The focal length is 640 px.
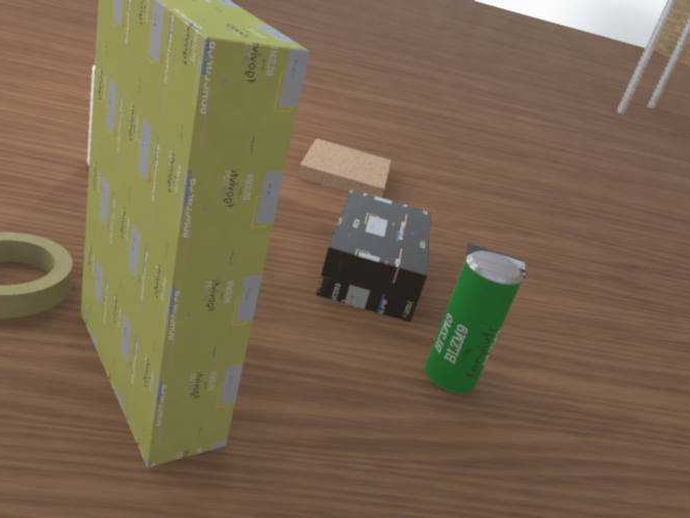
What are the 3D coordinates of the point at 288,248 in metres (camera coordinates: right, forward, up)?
(-0.069, 0.777, 0.013)

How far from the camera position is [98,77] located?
469 mm

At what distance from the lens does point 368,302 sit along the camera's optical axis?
69.5cm

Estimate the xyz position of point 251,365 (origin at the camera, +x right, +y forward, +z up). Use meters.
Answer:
(-0.084, 0.574, -0.096)

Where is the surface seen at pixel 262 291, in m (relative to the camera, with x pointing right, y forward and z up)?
(-0.088, 0.682, -0.035)

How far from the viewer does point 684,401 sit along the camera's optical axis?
69.5cm

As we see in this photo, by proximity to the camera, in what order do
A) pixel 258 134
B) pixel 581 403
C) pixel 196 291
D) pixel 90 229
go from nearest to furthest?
pixel 258 134, pixel 196 291, pixel 90 229, pixel 581 403

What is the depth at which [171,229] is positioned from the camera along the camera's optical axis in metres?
0.37

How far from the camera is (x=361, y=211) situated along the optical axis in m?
0.77

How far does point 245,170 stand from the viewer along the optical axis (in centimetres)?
36.4

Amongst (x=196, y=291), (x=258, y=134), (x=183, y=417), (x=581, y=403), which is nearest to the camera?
(x=258, y=134)

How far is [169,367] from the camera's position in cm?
41.3

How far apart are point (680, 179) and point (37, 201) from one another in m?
1.47

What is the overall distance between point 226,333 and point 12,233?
31.9 centimetres

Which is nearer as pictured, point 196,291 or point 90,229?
point 196,291

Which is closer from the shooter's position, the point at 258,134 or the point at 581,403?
the point at 258,134

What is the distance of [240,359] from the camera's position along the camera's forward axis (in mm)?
444

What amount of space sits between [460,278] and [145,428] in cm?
29.1

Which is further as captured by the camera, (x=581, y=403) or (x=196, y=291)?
(x=581, y=403)

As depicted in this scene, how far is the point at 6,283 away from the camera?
0.59 meters

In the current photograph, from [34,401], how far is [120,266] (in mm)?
124

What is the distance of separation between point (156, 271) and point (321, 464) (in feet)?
0.67

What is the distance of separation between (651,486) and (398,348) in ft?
0.86
